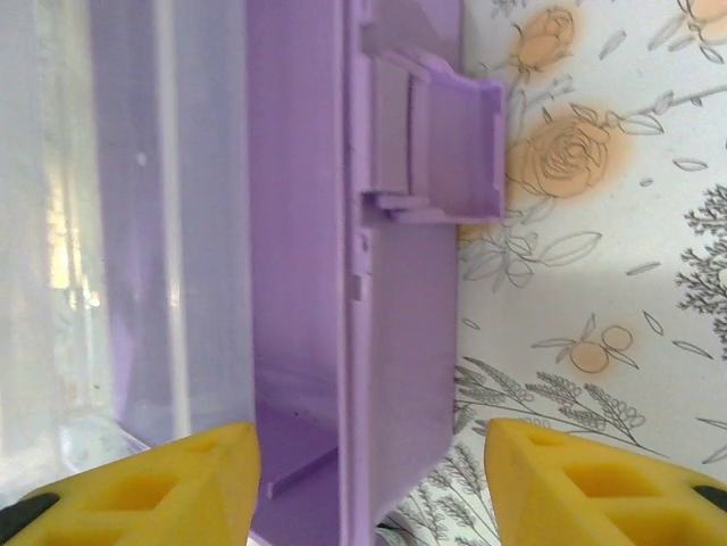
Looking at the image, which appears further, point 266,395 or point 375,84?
point 266,395

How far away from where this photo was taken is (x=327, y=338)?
217 millimetres

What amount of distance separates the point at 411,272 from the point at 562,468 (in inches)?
2.97

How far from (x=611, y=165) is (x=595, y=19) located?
4.5 centimetres

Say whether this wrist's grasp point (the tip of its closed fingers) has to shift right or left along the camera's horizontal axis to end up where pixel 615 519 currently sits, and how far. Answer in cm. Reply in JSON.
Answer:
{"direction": "right", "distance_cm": 3.1}

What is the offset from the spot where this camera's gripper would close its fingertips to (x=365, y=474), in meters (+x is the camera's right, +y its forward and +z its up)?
(-0.002, 0.023, -0.017)

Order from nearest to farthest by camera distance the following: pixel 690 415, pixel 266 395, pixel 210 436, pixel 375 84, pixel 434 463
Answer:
pixel 210 436
pixel 375 84
pixel 690 415
pixel 434 463
pixel 266 395

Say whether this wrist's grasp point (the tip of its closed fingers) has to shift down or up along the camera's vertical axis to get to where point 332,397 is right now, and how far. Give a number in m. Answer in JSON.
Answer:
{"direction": "down", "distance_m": 0.026}

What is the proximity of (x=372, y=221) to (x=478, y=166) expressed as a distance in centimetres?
6.0

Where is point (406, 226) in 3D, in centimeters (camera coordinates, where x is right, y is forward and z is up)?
(1.1, 13.0, 1.3)

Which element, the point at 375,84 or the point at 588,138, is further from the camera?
the point at 588,138

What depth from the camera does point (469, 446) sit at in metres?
0.178

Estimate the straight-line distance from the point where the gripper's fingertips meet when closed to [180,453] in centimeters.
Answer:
3.8

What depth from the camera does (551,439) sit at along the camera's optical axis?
0.260ft

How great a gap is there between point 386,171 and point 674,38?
0.093 m

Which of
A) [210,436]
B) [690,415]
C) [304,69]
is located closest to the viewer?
[210,436]

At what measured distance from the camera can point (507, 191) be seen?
15.8cm

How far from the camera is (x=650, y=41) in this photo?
127mm

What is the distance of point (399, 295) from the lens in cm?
13.0

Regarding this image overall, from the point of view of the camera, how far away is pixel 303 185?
218 millimetres

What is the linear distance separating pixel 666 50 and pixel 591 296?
0.075 metres

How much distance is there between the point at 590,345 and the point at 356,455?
86 mm

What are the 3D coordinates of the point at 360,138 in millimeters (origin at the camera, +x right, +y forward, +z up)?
(-1, 106, 32)

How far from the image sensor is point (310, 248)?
21.8cm

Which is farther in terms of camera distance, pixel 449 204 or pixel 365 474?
pixel 449 204

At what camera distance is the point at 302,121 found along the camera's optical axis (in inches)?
8.52

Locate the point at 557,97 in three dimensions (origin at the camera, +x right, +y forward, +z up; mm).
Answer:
(63, 145, 58)
